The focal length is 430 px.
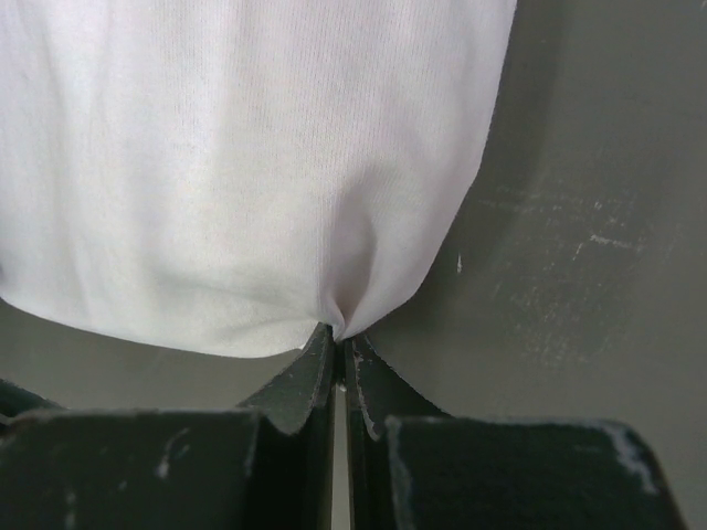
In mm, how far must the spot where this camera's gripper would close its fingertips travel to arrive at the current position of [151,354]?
85

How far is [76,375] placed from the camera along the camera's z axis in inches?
7.43

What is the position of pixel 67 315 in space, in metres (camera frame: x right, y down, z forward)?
(-0.100, 0.016, 0.150)

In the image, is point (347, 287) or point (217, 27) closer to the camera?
point (217, 27)

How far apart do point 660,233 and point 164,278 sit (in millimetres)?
143

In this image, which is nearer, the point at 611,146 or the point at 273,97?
the point at 273,97

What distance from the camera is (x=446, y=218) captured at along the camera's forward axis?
0.388ft

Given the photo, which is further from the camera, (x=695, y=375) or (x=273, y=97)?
(x=695, y=375)

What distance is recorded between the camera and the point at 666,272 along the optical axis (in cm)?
12.6

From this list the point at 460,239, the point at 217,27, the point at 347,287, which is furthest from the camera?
the point at 460,239

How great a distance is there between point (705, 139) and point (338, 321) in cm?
11.1

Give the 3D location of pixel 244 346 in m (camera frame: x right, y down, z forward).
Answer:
(-0.036, 0.026, 0.143)

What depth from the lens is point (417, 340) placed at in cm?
14.9

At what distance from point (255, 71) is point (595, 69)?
0.092m

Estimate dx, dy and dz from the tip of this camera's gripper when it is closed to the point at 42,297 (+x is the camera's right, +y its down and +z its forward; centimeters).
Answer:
(-10.8, -1.0, 0.5)

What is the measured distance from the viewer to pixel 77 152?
0.117m

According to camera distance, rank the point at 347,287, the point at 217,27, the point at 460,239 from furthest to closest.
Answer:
the point at 460,239 → the point at 347,287 → the point at 217,27

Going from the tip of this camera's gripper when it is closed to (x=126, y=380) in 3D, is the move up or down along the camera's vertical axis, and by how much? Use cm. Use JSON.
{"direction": "down", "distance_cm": 2.7}

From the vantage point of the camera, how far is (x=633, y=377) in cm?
13.5

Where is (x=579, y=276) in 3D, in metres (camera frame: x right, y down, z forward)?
(0.069, 0.002, 0.132)

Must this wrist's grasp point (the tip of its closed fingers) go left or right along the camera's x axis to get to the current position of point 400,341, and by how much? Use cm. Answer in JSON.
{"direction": "right", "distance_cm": 2.0}

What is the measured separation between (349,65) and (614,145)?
0.263 ft

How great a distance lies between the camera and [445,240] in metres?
0.139

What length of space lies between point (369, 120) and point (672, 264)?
9.9 centimetres

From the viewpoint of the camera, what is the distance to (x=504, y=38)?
4.14 inches

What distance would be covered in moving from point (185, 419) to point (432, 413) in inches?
2.03

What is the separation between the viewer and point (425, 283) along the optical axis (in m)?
0.143
